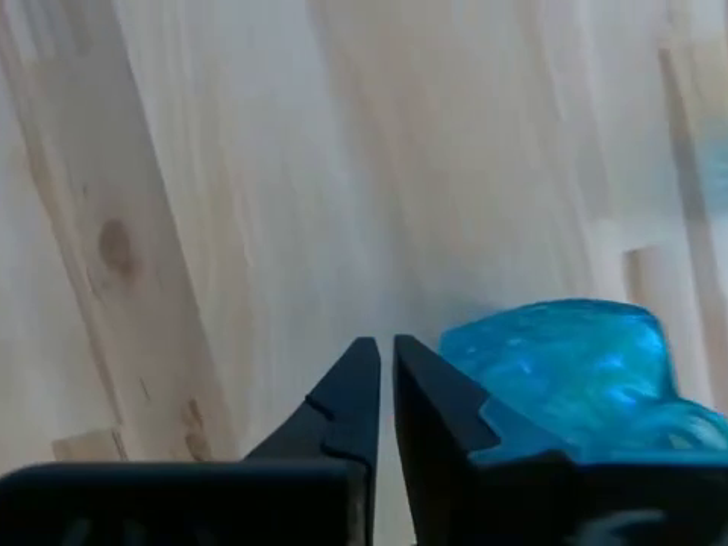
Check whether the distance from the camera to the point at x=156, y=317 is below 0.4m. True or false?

True

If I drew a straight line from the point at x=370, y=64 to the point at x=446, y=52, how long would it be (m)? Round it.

0.04m

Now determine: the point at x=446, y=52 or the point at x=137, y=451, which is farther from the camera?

The point at x=137, y=451

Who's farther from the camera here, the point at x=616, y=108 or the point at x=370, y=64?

The point at x=616, y=108

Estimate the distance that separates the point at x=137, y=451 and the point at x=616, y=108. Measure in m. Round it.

0.35m

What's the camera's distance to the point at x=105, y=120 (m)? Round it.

0.27m

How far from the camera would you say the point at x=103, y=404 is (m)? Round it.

0.28m

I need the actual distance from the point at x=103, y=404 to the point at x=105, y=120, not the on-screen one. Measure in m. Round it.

0.16m

